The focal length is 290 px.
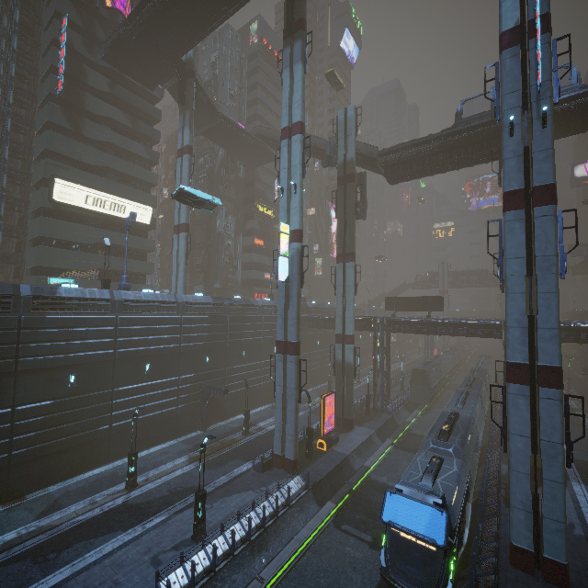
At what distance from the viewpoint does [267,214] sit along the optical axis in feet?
179

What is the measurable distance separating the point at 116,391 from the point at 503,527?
28.5 metres

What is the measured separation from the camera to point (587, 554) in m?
15.6

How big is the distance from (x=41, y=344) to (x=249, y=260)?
34.2 m

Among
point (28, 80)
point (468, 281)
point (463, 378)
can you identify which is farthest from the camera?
point (468, 281)

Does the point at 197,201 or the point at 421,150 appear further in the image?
the point at 421,150

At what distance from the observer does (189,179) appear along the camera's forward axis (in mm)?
33188

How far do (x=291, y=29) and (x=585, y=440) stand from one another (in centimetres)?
4819

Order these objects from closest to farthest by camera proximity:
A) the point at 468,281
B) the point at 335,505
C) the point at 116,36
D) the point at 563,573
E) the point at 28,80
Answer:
the point at 563,573, the point at 335,505, the point at 116,36, the point at 28,80, the point at 468,281

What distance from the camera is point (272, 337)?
133ft

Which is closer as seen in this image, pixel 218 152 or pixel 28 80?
pixel 28 80

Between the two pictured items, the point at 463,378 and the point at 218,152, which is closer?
the point at 218,152

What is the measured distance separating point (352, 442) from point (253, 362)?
15.4m

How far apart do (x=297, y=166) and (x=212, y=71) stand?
1669 inches

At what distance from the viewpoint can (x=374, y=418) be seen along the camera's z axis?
35156 mm

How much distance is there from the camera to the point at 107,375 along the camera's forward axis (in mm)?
23828

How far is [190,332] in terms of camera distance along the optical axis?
98.4ft

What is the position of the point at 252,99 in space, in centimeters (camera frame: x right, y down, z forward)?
(-767, -3567, 5397)

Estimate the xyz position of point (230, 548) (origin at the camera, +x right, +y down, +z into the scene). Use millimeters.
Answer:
(-3297, 13116, 15180)

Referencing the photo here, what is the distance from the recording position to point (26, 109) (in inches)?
1336

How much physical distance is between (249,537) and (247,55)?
7050 centimetres

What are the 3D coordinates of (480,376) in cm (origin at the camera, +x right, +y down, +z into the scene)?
(2741, 1211, 4331)

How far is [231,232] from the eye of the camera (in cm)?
4900
